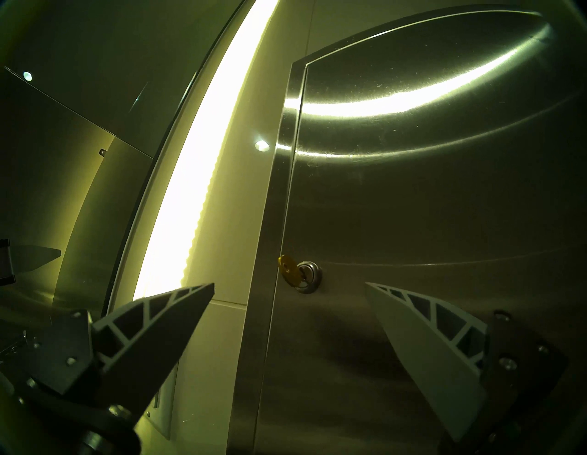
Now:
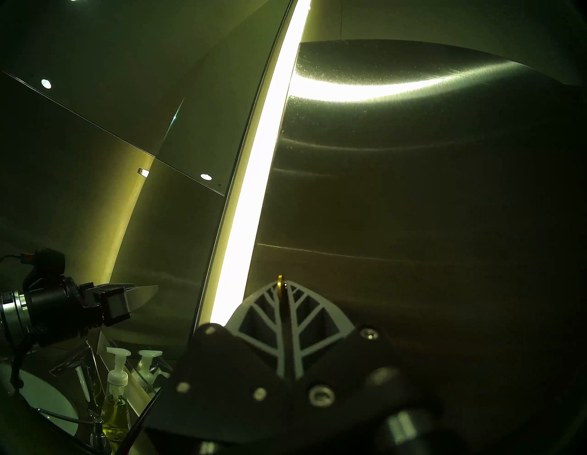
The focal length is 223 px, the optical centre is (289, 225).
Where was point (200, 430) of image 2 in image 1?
on the gripper
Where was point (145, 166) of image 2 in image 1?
[106, 147]
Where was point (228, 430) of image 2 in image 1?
on the gripper
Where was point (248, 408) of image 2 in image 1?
on the gripper
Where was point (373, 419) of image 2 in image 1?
on the gripper
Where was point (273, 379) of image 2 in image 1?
on the gripper
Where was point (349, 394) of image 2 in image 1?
on the gripper
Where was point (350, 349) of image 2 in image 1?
on the gripper
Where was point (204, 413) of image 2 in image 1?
on the gripper
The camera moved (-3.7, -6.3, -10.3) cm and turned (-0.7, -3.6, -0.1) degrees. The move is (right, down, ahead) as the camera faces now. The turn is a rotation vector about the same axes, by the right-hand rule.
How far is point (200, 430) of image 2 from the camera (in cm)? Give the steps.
Match in image 1: it moves with the camera, so can't triangulate
Depth by eye ~ 4.3 cm
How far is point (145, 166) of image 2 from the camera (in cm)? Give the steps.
Match in image 1: (106, 147)
Lens distortion: too large to triangulate
Depth by eye ~ 92.8 cm
